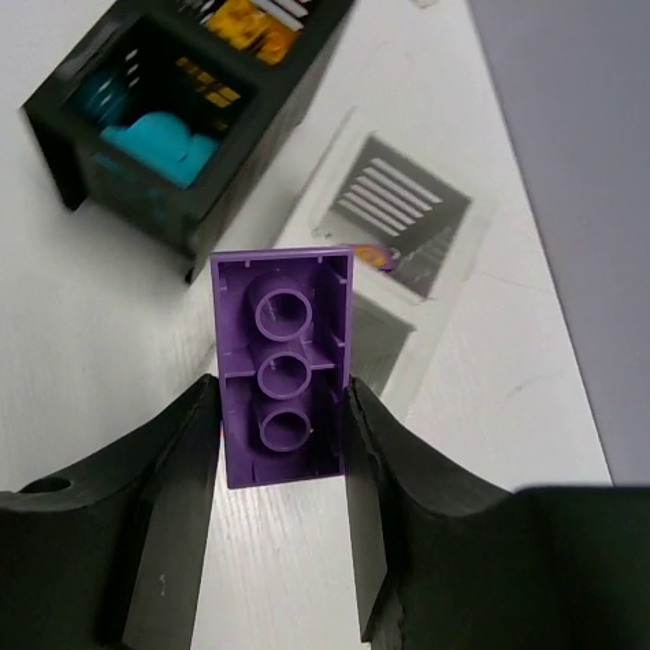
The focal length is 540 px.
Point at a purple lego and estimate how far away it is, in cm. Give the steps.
Pixel: (283, 300)
Edge pixels: (219, 370), (348, 363)
Span in pixels = sqrt((348 - 219)**2 + (370 - 363)**2) = 129 px
Physical span ~ 3.3 cm
Distance from the camera = focal length * physical span / span in pixels = 540 * 3.3 / 129 = 13.8 cm
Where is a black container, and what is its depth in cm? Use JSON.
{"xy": [147, 58], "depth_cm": 32.2}
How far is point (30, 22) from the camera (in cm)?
40.9
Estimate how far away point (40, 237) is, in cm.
38.1
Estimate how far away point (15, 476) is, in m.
0.35
